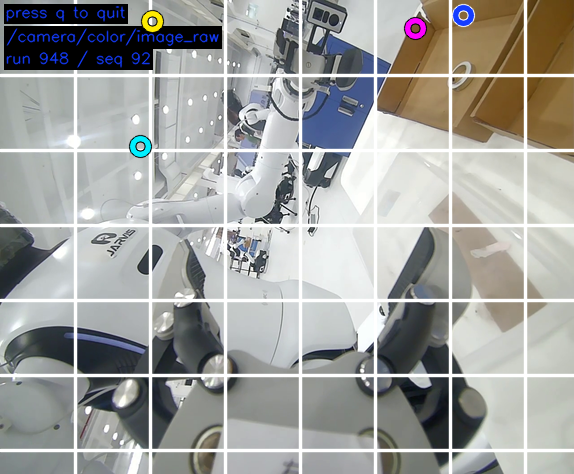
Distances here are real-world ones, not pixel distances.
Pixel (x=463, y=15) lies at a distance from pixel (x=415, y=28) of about 4.6 inches.
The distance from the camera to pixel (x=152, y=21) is 134.2 inches.
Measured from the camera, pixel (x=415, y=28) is 18.6 inches away.
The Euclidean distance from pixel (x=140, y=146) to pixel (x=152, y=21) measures 87.2 inches.
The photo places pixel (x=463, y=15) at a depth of 15.0 inches.
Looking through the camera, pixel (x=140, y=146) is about 163.6 inches away.
